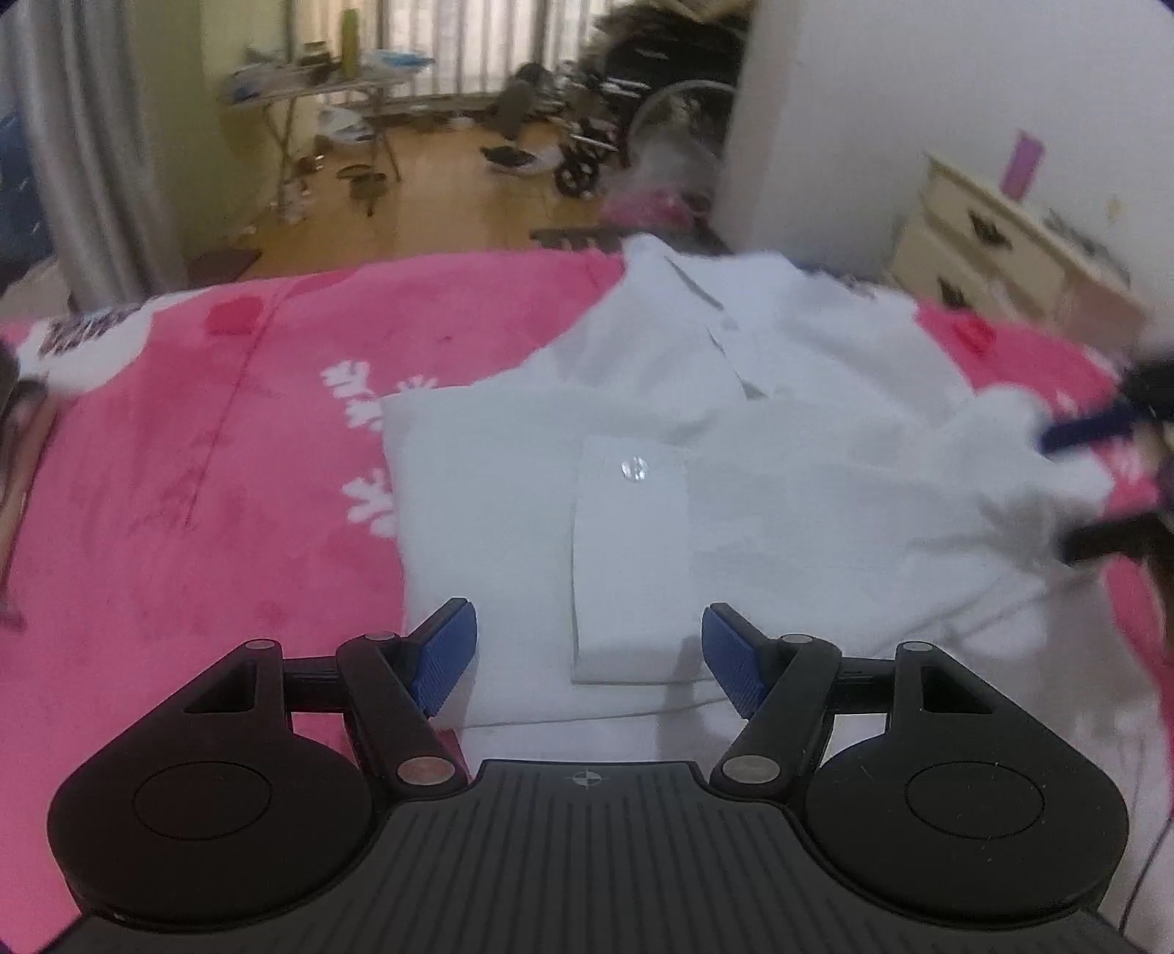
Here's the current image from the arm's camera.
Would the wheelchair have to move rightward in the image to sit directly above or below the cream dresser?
Yes.
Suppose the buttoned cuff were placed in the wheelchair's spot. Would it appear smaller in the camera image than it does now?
Yes.
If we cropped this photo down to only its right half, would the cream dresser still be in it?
Yes.
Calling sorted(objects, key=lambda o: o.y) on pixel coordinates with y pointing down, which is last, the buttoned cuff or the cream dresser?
The buttoned cuff.
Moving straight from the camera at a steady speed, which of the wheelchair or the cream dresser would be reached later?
The wheelchair.
